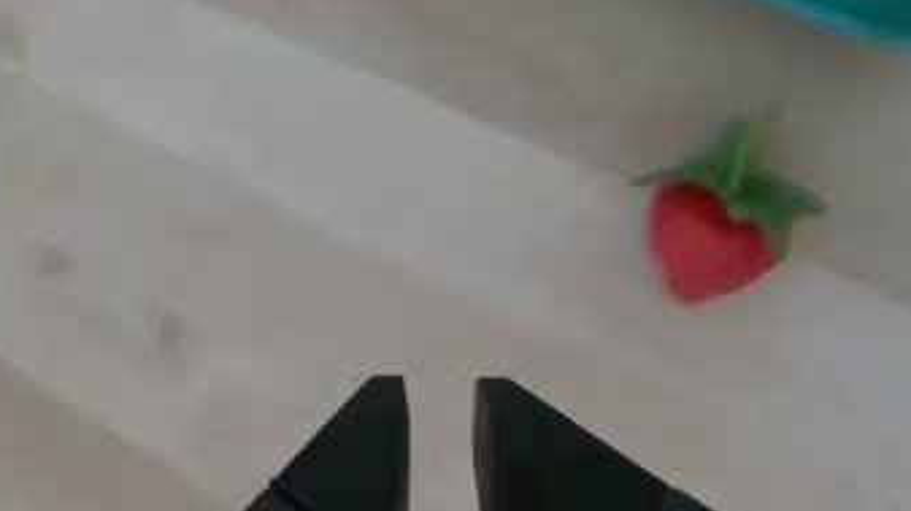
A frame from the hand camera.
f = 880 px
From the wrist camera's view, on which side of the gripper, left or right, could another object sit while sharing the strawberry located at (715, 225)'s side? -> right
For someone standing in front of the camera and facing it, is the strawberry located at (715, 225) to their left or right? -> left
